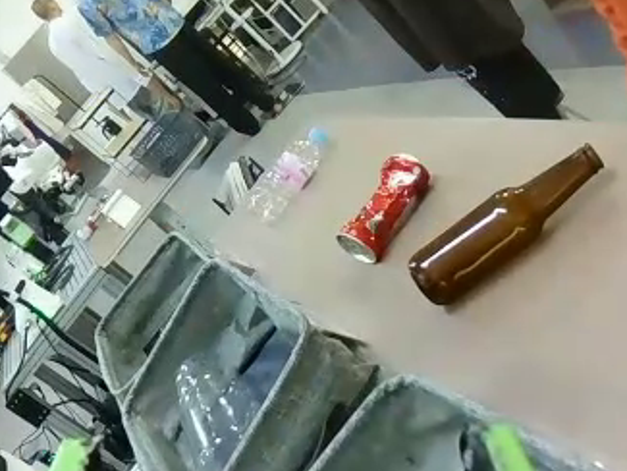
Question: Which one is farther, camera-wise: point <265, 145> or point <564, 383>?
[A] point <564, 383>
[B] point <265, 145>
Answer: B

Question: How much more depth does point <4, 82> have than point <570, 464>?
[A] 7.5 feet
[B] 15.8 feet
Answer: B

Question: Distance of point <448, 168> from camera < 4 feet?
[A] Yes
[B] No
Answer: A

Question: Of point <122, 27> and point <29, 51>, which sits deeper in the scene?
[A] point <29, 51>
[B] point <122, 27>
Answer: A

